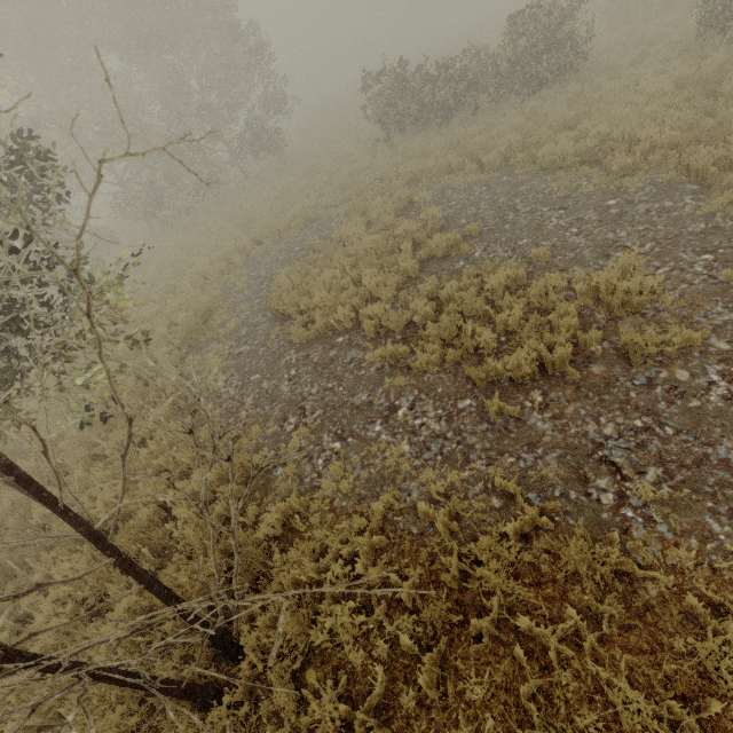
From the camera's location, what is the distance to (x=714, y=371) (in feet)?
15.7

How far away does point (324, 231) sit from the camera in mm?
14258

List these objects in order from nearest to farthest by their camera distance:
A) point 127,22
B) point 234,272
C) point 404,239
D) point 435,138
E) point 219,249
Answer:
point 404,239 → point 234,272 → point 219,249 → point 435,138 → point 127,22

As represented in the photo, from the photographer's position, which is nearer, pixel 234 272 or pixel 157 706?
pixel 157 706

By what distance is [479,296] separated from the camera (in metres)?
7.75

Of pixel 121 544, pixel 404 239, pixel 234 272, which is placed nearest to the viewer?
pixel 121 544

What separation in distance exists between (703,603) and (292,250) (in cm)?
1392

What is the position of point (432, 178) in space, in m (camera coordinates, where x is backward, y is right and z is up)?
(-14.12, 2.54, 7.26)

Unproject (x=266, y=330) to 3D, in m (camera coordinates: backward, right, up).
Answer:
(-10.06, -2.75, 0.99)

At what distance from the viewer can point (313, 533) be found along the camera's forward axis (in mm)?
5113

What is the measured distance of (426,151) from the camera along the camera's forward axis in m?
15.6

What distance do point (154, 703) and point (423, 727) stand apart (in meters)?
3.22

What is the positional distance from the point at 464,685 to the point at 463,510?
5.59 feet

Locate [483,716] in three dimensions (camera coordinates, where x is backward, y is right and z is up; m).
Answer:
(-3.27, 1.05, -3.12)

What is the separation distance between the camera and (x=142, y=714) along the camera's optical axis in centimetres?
419

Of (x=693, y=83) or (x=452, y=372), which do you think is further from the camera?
(x=693, y=83)

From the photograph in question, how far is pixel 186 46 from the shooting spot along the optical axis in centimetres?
2194

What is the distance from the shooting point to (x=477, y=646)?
11.4 feet

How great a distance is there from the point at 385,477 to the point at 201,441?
4212mm

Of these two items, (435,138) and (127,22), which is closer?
(435,138)

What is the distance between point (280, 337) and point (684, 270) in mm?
8361

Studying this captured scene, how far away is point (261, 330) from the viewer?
10.2 m
